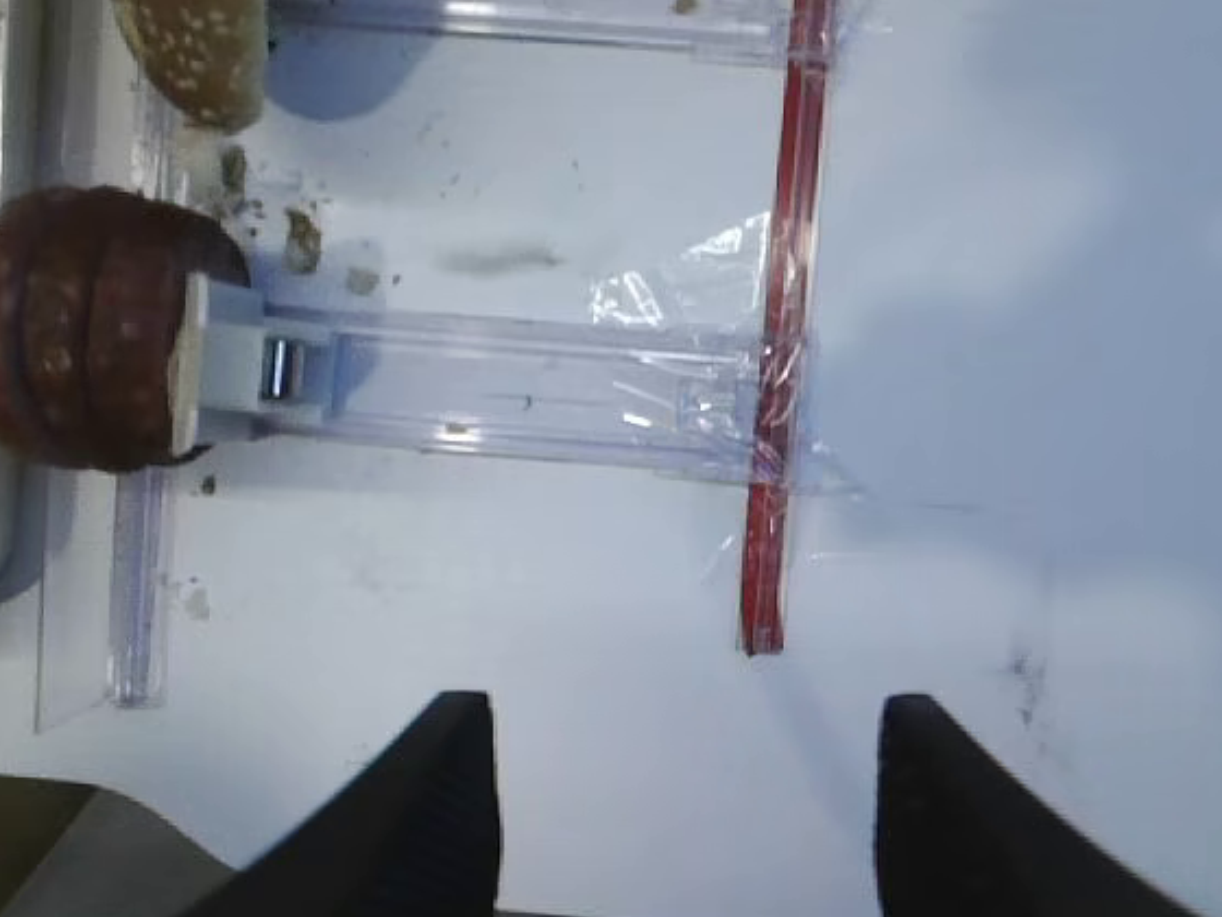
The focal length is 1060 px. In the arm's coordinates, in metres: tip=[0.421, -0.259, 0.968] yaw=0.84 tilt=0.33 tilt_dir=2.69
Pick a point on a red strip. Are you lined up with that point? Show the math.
Red strip: at (810, 29)
Where the gripper would land: (740, 571)
Error right in the image ≈ 0.016 m
Error up in the image ≈ 0.139 m
Image right, in the arm's axes = (cos(yaw), sin(yaw)) = (cos(0.84), sin(0.84)) = (0.667, 0.745)
Image up, in the arm's axes = (-sin(yaw), cos(yaw)) = (-0.745, 0.667)
Move = error right × image right + error up × image up = 0.016 × (0.667, 0.745) + 0.139 × (-0.745, 0.667) = (-0.093, 0.105) m
New position = tip + move = (0.421, -0.259) + (-0.093, 0.105) = (0.328, -0.154) m
Distance to move = √((-0.093)² + 0.105²) = 0.140 m
Lined up (within 0.02 m)? 0.140 ≥ 0.02, so no
